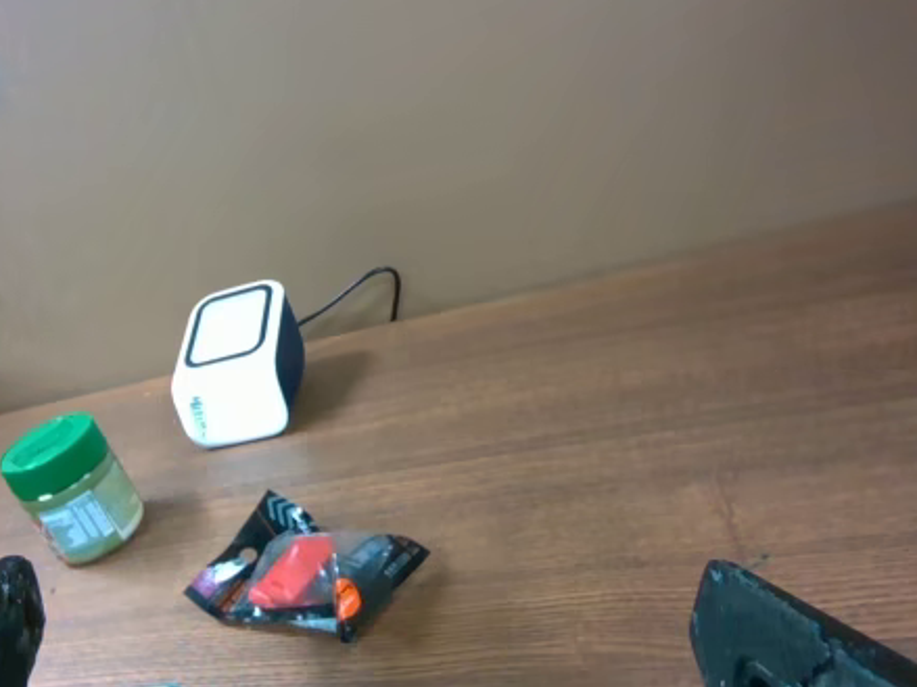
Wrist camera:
- sideways move to the jar: Left by 19 cm
- fingertip plane to the jar: 28 cm
